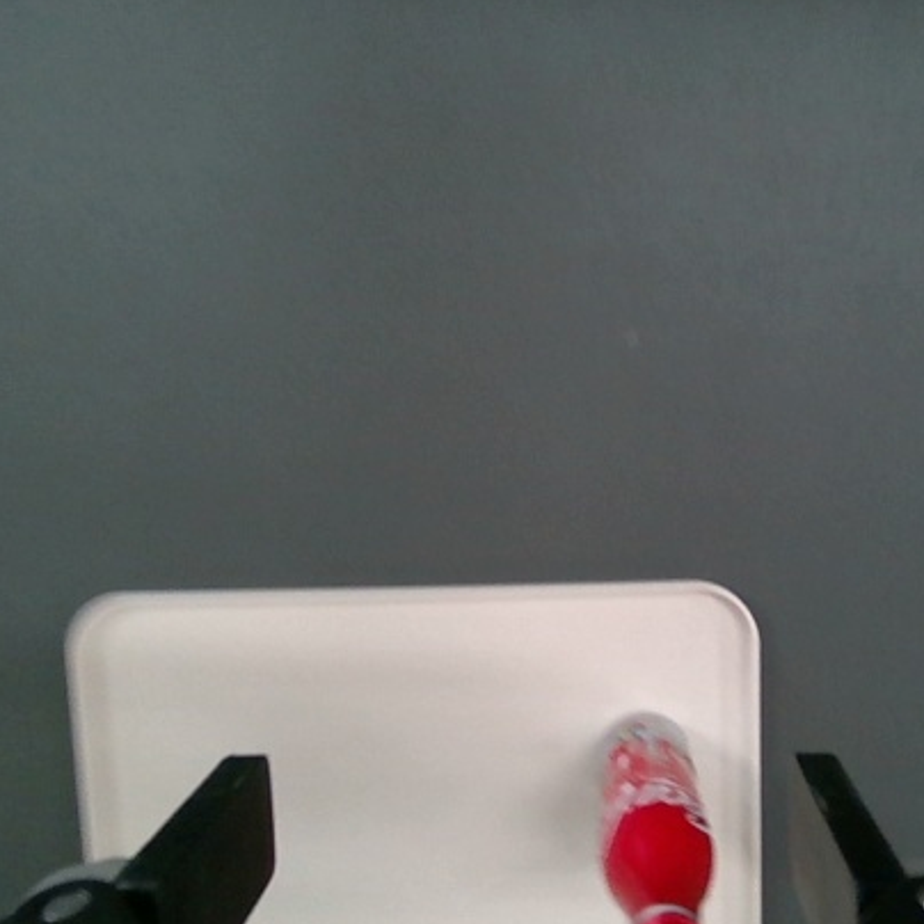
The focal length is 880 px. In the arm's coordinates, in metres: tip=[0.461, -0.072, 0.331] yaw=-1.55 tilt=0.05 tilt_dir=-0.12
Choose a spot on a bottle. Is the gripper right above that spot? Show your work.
Bottle: at (655, 831)
Going straight down, the gripper lands at: (559, 517)
Offset right in the image ≈ 0.041 m
Offset up in the image ≈ -0.118 m
Image right, in the arm's axes = (cos(yaw), sin(yaw)) = (cos(-1.55), sin(-1.55)) = (0.021, -1.000)
Image up, in the arm's axes = (-sin(yaw), cos(yaw)) = (1.000, 0.021)
Move = offset right · image right + offset up · image up = 0.041 · (0.021, -1.000) + (-0.118) · (1.000, 0.021) = (-0.117, -0.043) m
New position = tip + move = (0.461, -0.072) + (-0.117, -0.043) = (0.344, -0.115) m
Length of the move = √((-0.117)² + (-0.043)²) = 0.125 m
Lined up (within 0.02 m)? 0.125 ≥ 0.02, so no
